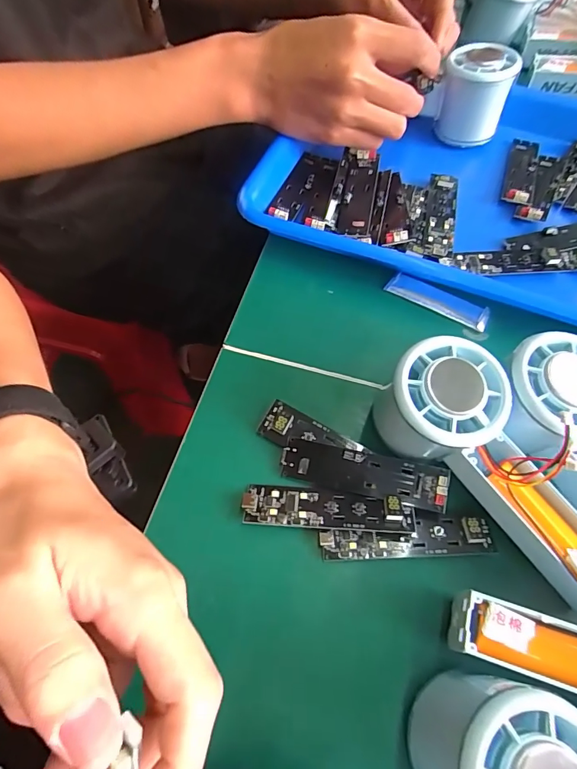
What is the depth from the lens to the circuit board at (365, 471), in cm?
23.9
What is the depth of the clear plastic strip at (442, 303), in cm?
30.8
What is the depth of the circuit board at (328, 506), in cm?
23.2
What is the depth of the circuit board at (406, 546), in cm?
22.8
